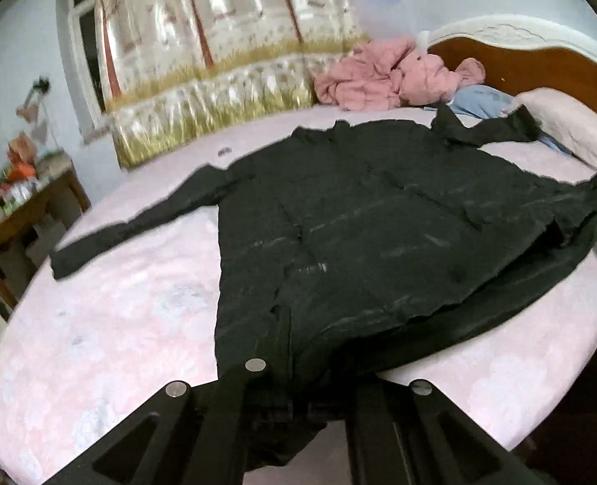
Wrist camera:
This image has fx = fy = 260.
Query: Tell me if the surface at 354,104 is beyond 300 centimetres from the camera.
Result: no
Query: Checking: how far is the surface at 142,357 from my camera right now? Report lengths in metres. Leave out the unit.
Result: 0.204
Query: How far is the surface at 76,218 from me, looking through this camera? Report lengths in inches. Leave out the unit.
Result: 46.8
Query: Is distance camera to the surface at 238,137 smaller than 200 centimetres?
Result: yes
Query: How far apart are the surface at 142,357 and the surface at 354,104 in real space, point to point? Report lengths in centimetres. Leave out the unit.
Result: 120.0
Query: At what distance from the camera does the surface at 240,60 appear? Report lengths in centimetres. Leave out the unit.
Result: 106.6
